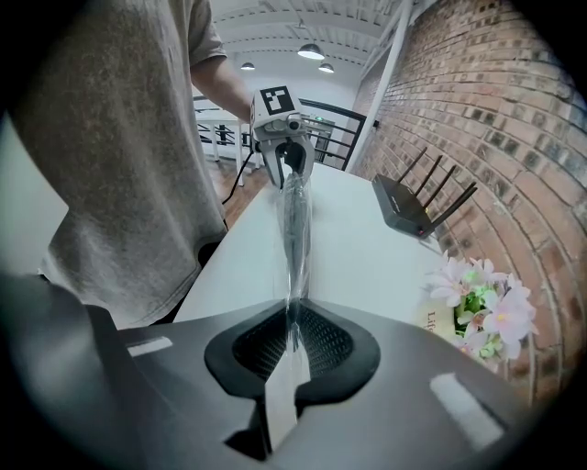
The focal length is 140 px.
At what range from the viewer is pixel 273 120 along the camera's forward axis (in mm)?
207

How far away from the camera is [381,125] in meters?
1.109

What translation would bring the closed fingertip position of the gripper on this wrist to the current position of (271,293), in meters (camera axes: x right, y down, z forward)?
(-0.030, 0.043, 0.096)

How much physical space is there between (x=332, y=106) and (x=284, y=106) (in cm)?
166.5

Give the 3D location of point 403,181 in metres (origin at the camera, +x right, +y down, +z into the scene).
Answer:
(0.623, -0.292, 0.658)

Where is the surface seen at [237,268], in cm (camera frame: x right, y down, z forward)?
(-9.9, 6.2, 21.8)

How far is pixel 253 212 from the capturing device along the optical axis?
0.994 ft

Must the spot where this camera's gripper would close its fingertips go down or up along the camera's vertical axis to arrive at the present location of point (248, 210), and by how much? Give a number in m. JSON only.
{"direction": "up", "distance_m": 0.101}

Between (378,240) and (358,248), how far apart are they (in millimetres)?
74

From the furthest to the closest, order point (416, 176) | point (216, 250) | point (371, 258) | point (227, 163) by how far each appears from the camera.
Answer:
point (227, 163)
point (416, 176)
point (371, 258)
point (216, 250)

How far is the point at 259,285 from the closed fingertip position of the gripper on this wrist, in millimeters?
117

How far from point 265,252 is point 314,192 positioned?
23.4cm

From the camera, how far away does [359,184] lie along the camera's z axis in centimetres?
47.6

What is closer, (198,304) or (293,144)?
(198,304)

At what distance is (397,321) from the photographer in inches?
7.42

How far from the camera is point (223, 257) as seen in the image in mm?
226

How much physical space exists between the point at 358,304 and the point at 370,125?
1.675 m

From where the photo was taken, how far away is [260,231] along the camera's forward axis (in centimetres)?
27.3

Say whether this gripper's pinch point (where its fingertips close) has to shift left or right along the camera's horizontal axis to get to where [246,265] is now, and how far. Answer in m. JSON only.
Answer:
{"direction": "left", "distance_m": 0.078}

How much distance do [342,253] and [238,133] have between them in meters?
1.459

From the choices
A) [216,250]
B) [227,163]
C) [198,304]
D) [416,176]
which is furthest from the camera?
[227,163]

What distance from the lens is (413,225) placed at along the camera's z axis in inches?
12.53

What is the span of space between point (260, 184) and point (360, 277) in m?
1.691

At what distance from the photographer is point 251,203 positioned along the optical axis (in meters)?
0.320

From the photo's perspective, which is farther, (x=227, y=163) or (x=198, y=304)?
(x=227, y=163)

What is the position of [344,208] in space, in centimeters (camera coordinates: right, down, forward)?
(13.2, -6.2, 36.2)
